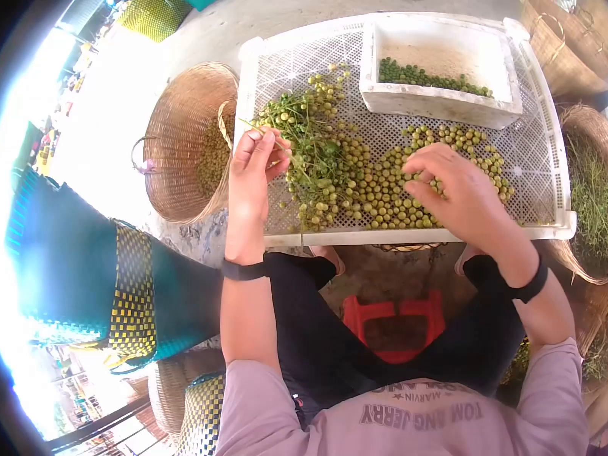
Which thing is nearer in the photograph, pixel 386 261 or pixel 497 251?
pixel 497 251

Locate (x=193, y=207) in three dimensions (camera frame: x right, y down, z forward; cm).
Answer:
(-48.5, -9.0, 93.5)

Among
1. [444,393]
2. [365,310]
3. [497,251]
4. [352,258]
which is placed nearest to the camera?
[497,251]

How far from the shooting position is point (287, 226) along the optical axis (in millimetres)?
543

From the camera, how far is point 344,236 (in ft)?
1.47

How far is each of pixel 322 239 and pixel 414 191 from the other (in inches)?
9.89

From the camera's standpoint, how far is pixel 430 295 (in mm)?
784

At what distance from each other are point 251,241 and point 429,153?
244 mm

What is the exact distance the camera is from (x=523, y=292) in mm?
166

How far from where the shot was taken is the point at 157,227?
1457mm

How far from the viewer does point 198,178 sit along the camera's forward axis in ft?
3.50

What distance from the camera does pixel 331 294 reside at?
0.98 m

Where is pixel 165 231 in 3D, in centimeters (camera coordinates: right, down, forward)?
(-99.7, 1.3, 146.6)

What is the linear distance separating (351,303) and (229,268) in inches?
28.22

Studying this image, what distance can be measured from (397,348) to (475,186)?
89.8 centimetres

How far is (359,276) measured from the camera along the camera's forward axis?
0.93m

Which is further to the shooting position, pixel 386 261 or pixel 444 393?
pixel 386 261

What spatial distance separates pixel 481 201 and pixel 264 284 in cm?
29.2

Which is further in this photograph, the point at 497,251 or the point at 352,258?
the point at 352,258

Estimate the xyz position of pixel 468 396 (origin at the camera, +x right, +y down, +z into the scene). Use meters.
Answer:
(0.201, 0.219, 0.183)

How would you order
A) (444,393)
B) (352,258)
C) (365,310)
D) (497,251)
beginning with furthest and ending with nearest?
(352,258), (365,310), (444,393), (497,251)

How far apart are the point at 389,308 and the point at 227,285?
0.66 meters

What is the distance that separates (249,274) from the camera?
21.06 inches
